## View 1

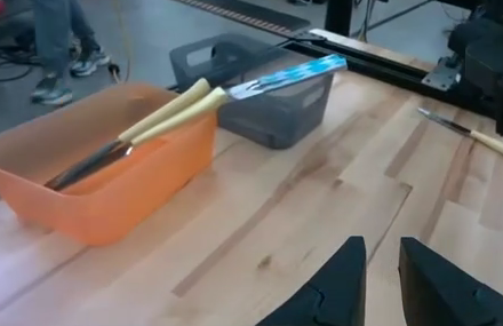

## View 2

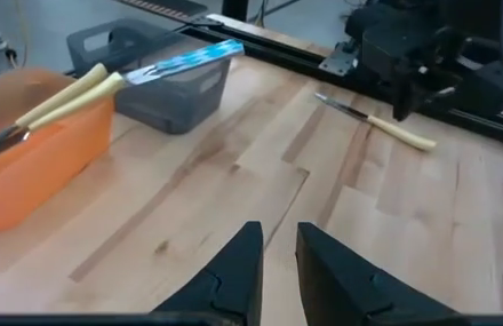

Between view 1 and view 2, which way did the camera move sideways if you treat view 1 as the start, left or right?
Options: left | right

right

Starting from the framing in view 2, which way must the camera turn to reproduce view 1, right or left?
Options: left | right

left

